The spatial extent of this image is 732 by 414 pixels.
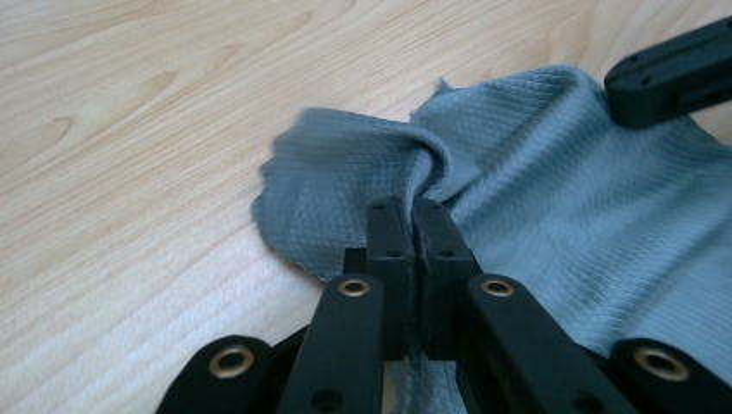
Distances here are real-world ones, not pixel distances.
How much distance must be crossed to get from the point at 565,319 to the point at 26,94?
250 millimetres

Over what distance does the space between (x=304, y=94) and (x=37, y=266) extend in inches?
5.11

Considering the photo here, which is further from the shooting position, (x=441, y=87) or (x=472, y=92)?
(x=441, y=87)

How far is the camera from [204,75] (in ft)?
0.620

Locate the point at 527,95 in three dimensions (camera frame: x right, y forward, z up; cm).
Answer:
(6.7, 15.5, 4.7)

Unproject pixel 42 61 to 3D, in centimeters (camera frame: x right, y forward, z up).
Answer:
(-16.3, 18.7, 7.3)

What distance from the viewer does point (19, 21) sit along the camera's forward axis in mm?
199

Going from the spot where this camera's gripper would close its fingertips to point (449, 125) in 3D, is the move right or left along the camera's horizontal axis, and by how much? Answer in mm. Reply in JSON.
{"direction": "right", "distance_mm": 27}

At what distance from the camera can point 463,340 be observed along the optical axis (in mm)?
74

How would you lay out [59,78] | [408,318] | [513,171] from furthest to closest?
1. [59,78]
2. [513,171]
3. [408,318]

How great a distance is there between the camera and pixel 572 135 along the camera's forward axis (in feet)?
0.488

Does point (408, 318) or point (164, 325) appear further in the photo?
point (164, 325)

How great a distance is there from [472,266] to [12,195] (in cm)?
18.1

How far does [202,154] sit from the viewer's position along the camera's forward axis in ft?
0.544

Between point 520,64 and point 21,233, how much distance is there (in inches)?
9.62

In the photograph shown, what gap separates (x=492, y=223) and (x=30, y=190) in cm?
18.7

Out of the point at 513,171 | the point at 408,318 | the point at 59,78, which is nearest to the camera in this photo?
the point at 408,318

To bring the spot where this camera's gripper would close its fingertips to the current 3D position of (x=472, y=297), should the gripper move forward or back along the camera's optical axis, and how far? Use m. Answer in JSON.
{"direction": "back", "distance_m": 0.045}

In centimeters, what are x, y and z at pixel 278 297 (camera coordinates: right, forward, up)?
(-3.2, 13.8, -3.3)

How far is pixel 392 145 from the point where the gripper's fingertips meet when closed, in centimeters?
3.5

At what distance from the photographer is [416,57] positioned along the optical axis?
0.672ft

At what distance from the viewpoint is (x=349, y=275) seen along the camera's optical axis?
0.254 feet

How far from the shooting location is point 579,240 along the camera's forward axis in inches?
5.93

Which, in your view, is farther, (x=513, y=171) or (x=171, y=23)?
(x=171, y=23)

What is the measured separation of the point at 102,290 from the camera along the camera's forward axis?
0.442 feet

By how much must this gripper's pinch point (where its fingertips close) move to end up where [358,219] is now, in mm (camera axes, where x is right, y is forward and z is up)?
(-12, 22, 3)

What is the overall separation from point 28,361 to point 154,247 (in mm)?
50
